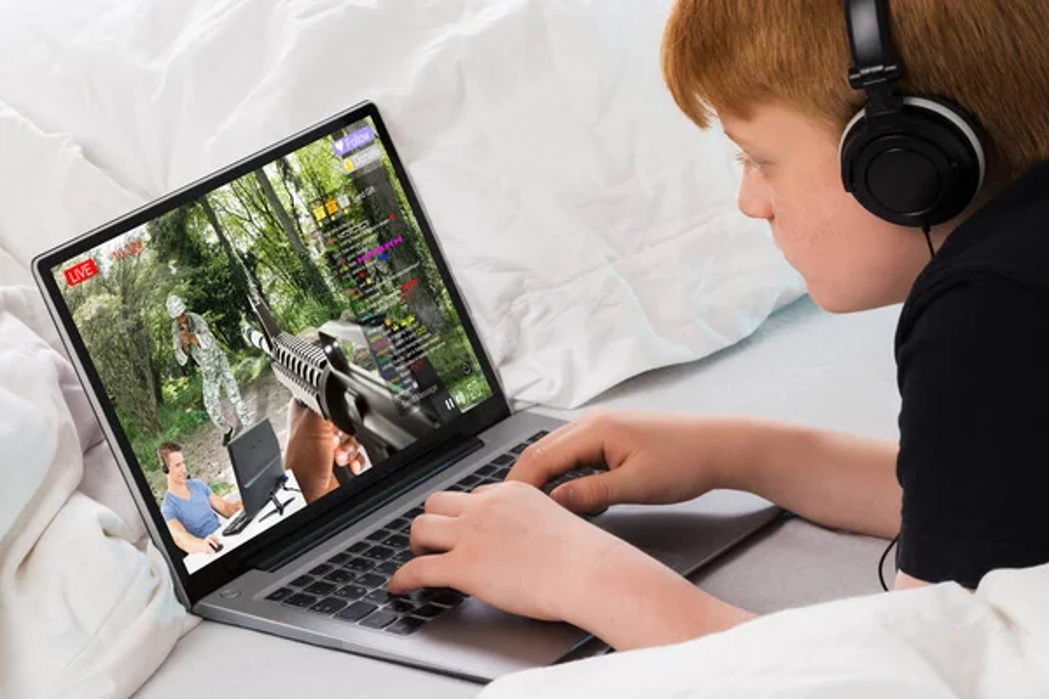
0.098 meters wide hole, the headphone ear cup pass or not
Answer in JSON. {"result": true}
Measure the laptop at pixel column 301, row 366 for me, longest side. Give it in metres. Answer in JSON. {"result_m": 0.40}
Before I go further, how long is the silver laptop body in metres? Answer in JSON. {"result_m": 0.39}
